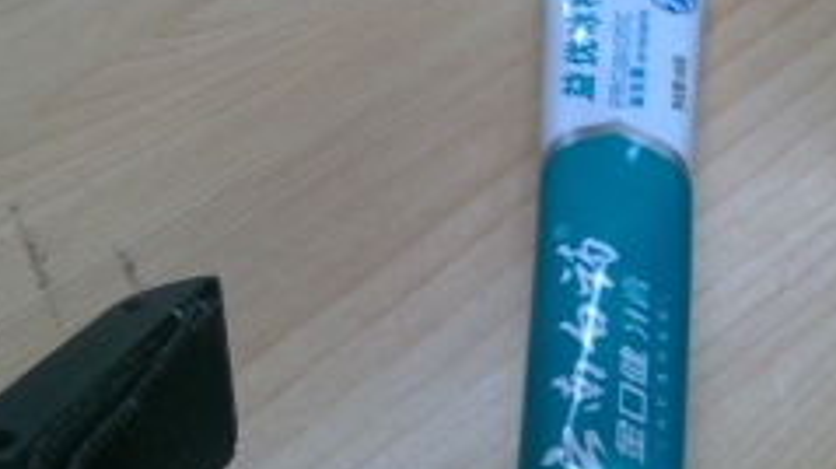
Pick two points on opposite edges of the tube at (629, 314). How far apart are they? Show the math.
Real size: about 3.1 cm
Opposite edges: (532, 309), (686, 317)
Size in the image = sqrt((686 - 532)^2 + (317 - 309)^2) = 154 px
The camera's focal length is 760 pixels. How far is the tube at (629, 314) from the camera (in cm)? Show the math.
Distance = focal length * real size / size in the image = 760 * 3.1 / 154 = 15.3 cm
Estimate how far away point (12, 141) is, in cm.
21.4
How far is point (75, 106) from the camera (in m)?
0.217
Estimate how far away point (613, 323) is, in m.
0.150
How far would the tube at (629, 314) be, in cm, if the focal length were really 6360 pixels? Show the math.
Distance = focal length * real size / size in the image = 6360 * 3.1 / 154 = 128.0 cm
